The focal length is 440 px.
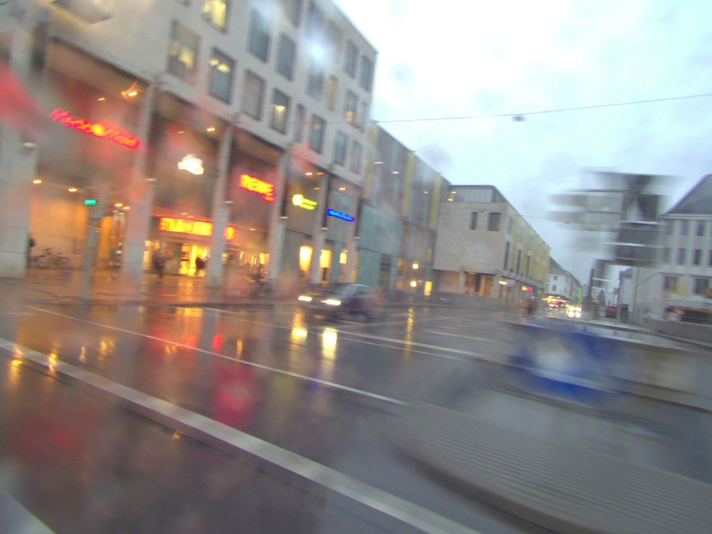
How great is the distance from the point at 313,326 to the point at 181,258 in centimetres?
2214

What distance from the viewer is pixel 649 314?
47.0 metres

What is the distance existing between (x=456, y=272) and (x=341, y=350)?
199 feet

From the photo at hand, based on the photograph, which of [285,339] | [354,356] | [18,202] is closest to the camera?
[354,356]

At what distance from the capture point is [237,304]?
1787 centimetres

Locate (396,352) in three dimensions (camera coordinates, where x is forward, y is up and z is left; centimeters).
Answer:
(985, -186, -90)

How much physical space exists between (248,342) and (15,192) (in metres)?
13.8

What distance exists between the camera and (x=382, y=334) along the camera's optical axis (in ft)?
42.8

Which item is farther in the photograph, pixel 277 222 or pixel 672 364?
pixel 277 222

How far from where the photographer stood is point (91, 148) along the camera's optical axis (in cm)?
2215

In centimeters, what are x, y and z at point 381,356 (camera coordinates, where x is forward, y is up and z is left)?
(903, -178, -52)

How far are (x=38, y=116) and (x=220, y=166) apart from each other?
967cm

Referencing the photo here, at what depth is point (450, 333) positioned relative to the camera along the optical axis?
50.9 ft

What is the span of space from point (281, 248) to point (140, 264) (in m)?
10.6

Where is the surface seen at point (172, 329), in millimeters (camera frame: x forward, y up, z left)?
(9882, -1356, 4157)

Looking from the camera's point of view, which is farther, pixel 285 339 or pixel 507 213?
pixel 507 213

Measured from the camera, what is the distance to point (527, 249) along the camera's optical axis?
244 feet

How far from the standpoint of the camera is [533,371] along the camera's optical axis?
11.5 ft

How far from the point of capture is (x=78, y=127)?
60.5 feet

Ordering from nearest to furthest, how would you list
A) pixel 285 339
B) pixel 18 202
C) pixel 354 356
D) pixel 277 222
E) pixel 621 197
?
pixel 621 197, pixel 354 356, pixel 285 339, pixel 18 202, pixel 277 222

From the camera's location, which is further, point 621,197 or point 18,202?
point 18,202

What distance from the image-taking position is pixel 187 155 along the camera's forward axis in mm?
26998

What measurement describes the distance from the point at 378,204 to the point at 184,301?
3481 cm
